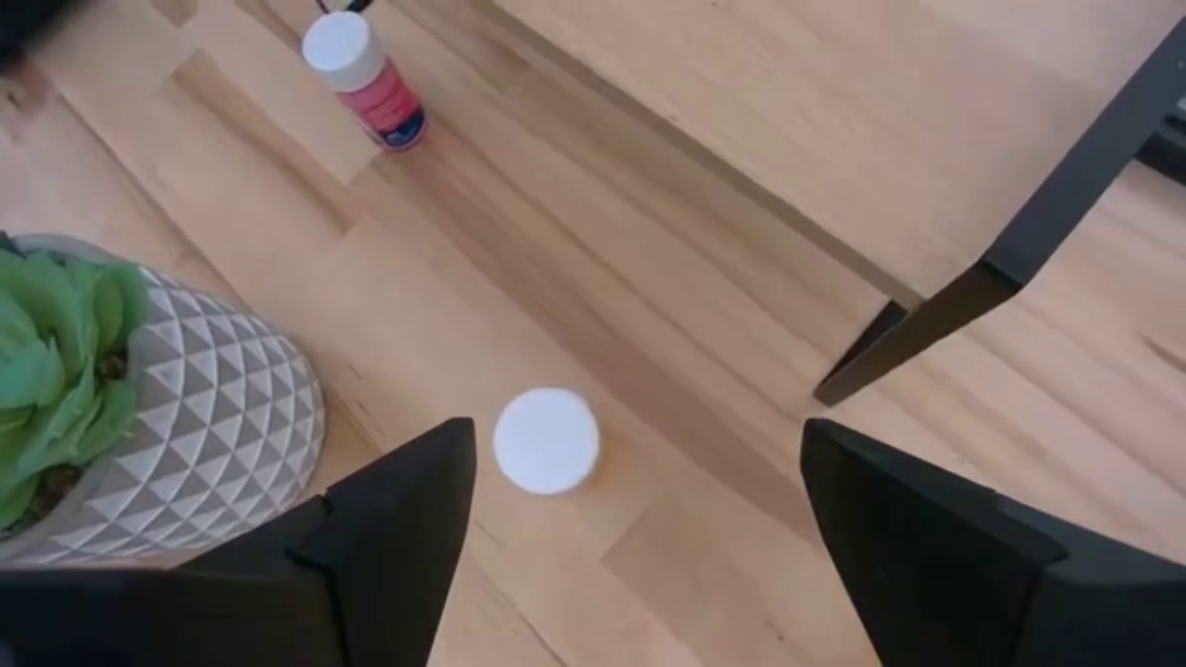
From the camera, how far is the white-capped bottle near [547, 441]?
The camera is 25.2 cm from the white-capped bottle near [547, 441].
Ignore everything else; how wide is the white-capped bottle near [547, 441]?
Just about 4.6 cm.
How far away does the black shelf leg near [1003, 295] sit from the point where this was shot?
Roughly 13.9 cm.
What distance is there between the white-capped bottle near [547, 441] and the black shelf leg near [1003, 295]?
Somewhere around 16.9 cm.
